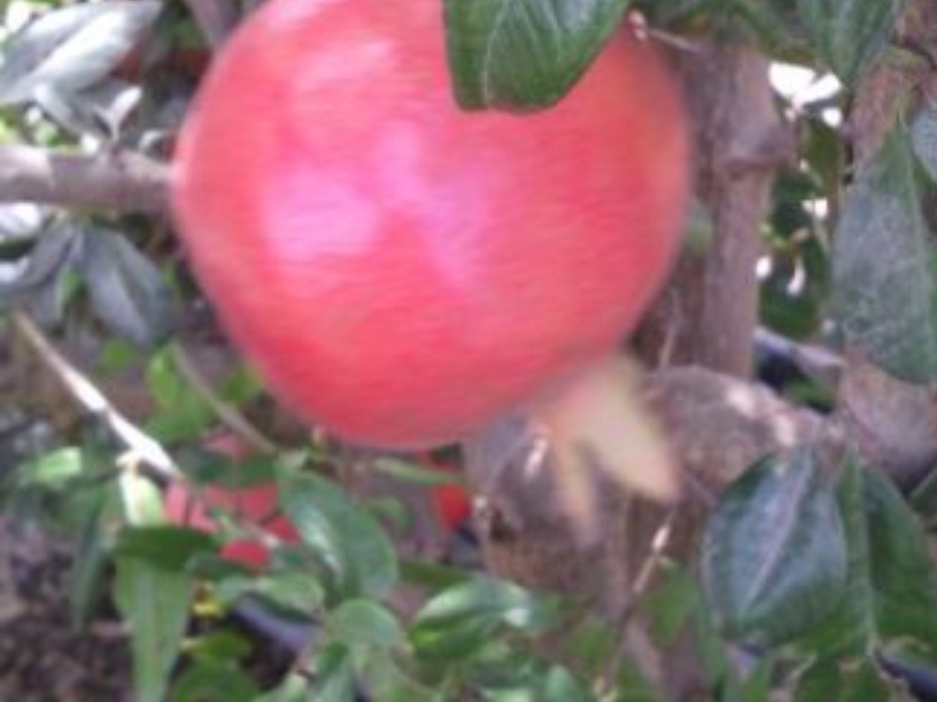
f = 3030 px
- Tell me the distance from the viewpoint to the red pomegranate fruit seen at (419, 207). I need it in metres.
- 0.462 metres
